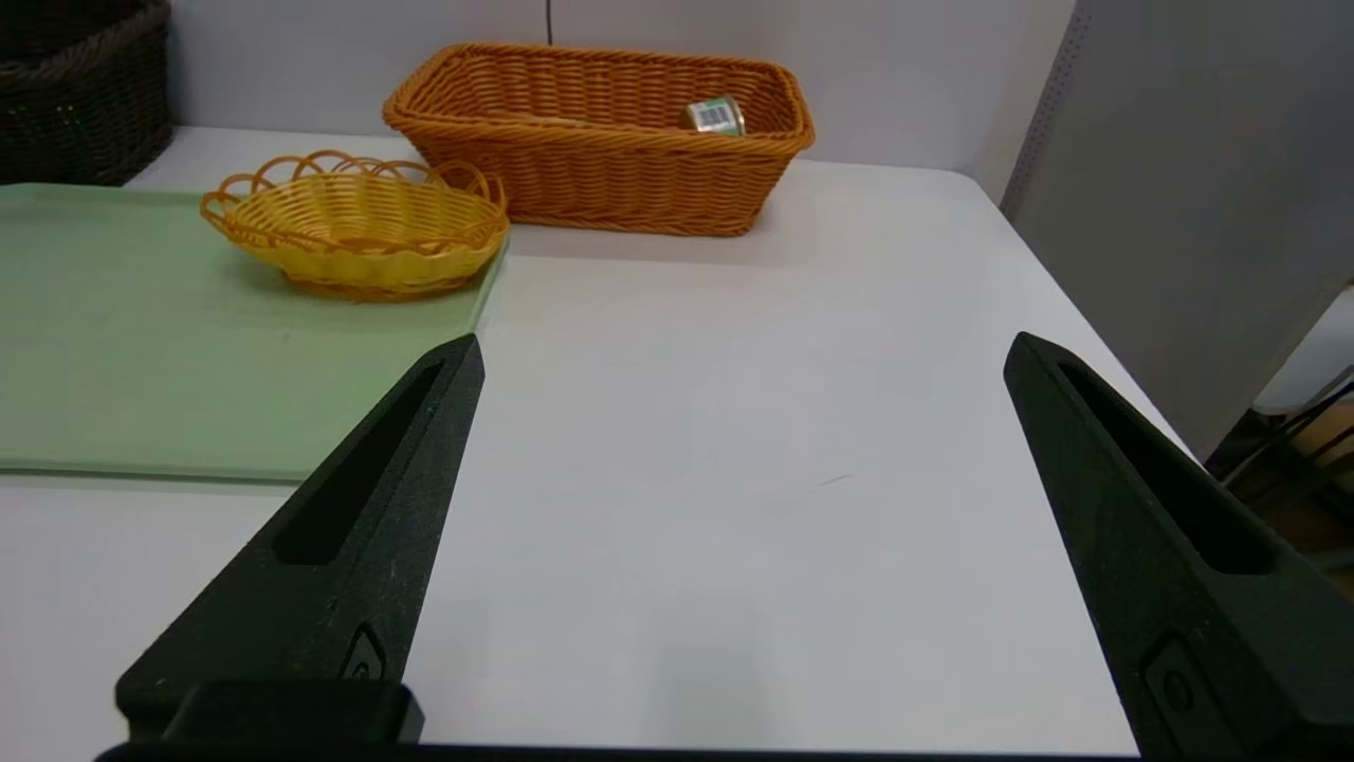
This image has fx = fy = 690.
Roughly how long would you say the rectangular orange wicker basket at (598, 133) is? about 26.7 centimeters
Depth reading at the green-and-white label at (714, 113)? about 52.4 centimeters
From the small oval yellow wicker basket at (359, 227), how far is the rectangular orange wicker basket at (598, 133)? about 17.5 centimeters
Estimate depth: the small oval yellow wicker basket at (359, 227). about 46.2 centimeters
